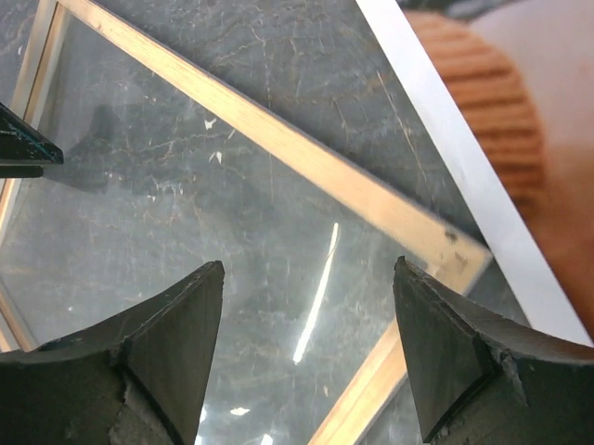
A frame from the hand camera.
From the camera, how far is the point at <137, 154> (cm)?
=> roughly 32 centimeters
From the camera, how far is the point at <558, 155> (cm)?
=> roughly 15 centimeters
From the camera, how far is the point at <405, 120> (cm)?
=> roughly 20 centimeters
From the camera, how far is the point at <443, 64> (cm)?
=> roughly 18 centimeters
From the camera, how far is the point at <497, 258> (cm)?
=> roughly 16 centimeters
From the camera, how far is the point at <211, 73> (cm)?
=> roughly 27 centimeters
